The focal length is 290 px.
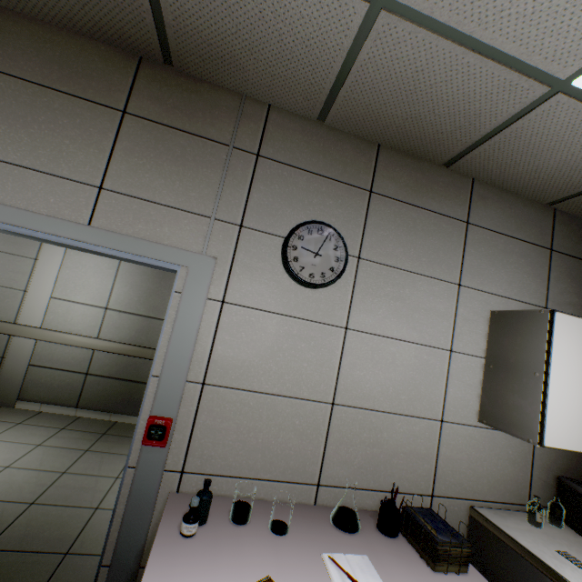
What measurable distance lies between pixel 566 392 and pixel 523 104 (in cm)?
165

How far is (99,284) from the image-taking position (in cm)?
450

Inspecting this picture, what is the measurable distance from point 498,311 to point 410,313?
66cm

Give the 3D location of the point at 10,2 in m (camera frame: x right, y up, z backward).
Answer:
(-1.54, 1.59, -1.60)

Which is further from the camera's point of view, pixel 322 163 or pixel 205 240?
pixel 322 163

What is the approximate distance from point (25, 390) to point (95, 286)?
1.72m

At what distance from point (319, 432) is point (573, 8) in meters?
2.29

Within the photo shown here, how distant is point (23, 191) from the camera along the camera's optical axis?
5.19ft

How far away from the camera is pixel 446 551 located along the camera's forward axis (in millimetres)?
1429

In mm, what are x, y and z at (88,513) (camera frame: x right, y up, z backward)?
(-1718, -1888, -2471)

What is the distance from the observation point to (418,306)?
6.74 feet

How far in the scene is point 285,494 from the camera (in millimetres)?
1746

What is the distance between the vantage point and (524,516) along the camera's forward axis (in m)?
1.98

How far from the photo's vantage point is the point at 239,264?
1.80 meters

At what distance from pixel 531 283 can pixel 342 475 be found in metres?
2.04

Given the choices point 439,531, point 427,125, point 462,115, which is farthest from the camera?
point 427,125

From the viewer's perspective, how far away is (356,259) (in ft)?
6.50

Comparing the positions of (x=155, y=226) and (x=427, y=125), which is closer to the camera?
(x=155, y=226)

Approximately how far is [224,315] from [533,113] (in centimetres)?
208

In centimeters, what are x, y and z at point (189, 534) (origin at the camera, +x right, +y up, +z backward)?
(-46, -110, -131)

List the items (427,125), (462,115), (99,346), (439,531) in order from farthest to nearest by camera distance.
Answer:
(99,346) → (427,125) → (462,115) → (439,531)

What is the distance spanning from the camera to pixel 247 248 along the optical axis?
5.98ft

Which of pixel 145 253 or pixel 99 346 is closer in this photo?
pixel 145 253
